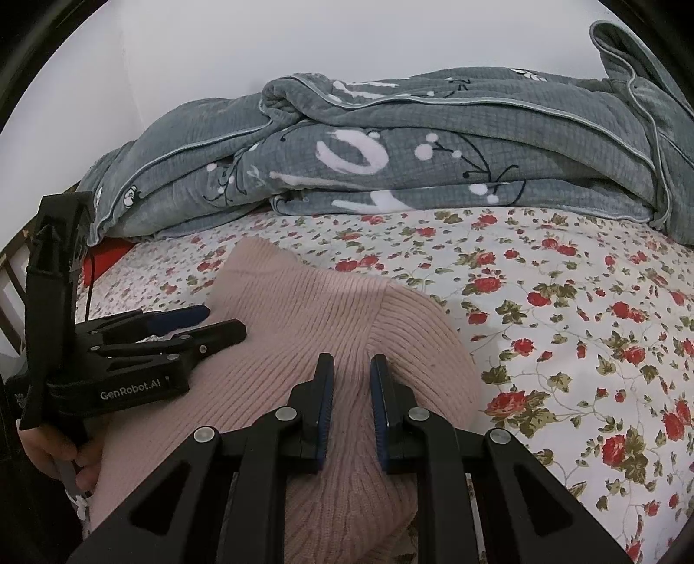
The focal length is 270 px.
depth to the point at (377,215): 33.0 cm
excess range of the point at (515,132) relative to the point at (562,425): 13.3 cm
the point at (316,254) range from camera: 29.5 cm
the point at (296,309) depth (from camera): 18.1 cm
depth at the point at (279,447): 6.5 cm
estimated depth of the point at (463,387): 11.4 cm
the point at (377,215) to the point at (463,387) straight line: 26.0 cm
